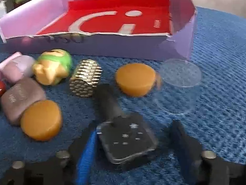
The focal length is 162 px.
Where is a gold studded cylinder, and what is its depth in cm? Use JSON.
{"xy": [84, 81], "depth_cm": 14.0}
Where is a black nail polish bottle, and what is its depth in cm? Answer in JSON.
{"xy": [126, 139], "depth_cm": 9.8}
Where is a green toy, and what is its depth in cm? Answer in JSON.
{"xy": [53, 67], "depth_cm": 14.7}
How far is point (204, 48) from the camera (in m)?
0.220
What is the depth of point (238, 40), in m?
0.249
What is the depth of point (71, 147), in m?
0.081
